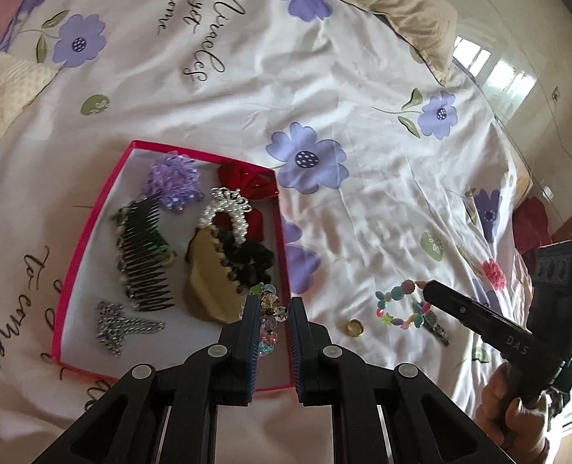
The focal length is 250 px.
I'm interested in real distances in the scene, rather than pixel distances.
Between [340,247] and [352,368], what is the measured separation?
28.6 cm

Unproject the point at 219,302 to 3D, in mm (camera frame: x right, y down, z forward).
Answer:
(-57, 60, 203)

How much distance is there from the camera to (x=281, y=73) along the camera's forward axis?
0.430 meters

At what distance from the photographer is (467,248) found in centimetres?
50.7

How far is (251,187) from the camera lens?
1.069 feet

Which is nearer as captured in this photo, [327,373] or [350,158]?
[327,373]

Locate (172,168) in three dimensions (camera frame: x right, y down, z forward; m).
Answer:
(-0.135, -0.078, 0.272)

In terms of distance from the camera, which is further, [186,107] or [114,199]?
[186,107]

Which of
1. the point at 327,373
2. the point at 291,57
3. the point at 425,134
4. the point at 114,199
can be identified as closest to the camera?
the point at 327,373

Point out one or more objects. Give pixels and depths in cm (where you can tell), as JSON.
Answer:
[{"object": "shallow pink-rimmed cardboard box", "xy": [98, 260], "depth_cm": 19.5}, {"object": "translucent glass-bead bracelet", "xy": [271, 318]}]

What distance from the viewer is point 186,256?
0.785ft

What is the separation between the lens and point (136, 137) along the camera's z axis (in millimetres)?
304

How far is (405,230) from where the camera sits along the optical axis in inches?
16.76

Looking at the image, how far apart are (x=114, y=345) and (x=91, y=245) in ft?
0.342

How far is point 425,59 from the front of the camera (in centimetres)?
48.3

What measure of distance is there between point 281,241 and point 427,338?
0.825 ft

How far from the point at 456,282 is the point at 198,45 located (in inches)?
26.51

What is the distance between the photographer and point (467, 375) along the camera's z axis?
0.249m
